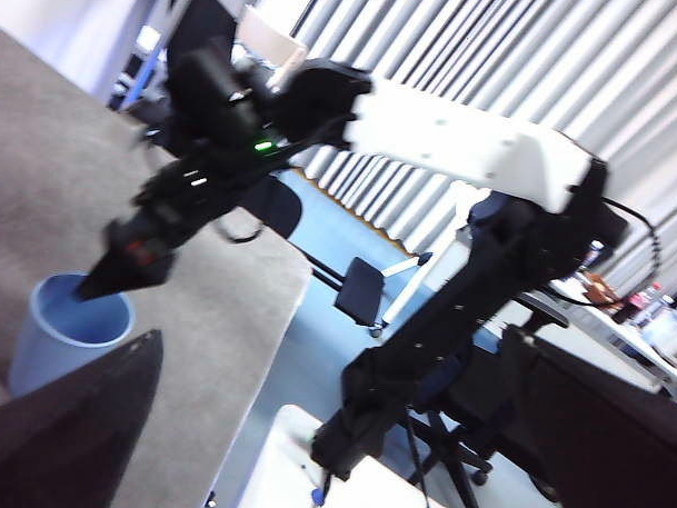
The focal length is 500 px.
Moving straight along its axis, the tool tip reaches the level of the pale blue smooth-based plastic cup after 9 in.
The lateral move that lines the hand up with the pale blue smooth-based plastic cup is 8 in to the left.
